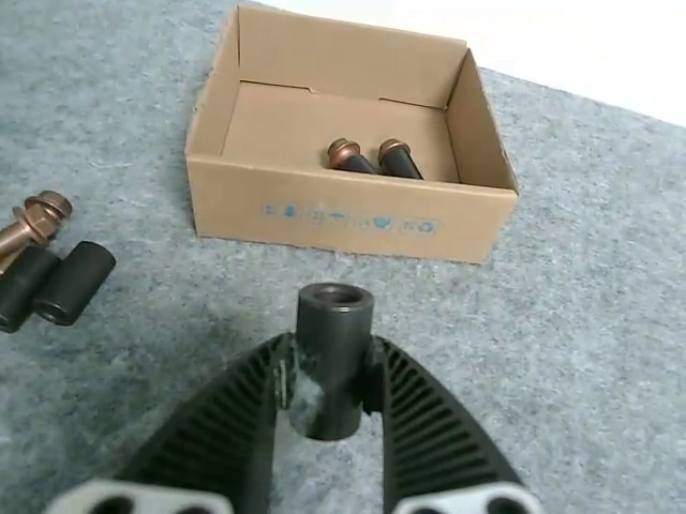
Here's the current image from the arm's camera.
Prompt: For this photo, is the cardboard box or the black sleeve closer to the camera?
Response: The black sleeve.

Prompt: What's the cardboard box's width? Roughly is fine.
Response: 6 inches.

